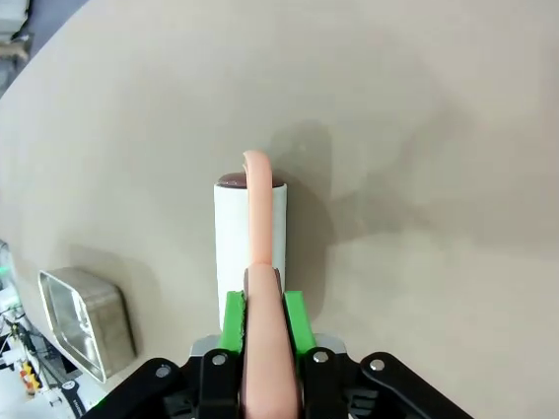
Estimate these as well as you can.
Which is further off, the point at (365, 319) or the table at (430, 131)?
the point at (365, 319)
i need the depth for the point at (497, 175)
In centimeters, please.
about 16.2cm
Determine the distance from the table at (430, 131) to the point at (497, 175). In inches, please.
about 1.7in
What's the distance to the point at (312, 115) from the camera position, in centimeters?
about 21.8cm
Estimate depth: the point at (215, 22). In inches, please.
about 9.8in
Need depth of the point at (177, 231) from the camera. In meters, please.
about 0.310m
